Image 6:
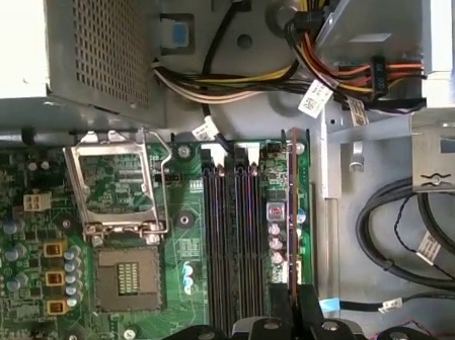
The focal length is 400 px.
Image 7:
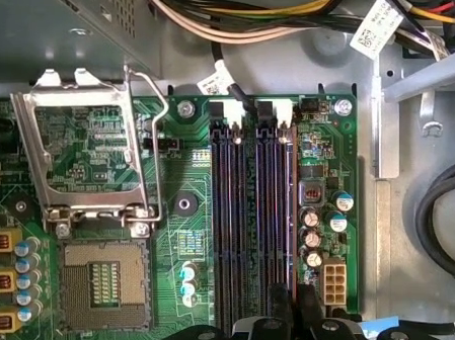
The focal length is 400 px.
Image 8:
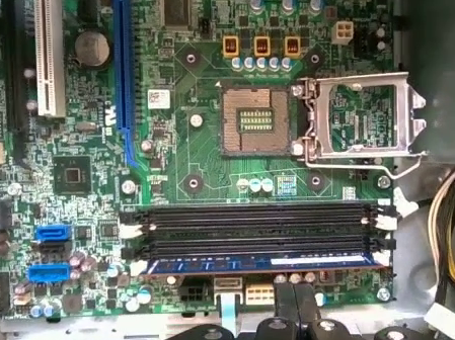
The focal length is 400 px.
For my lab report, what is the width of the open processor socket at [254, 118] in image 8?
Close to 3.9 cm.

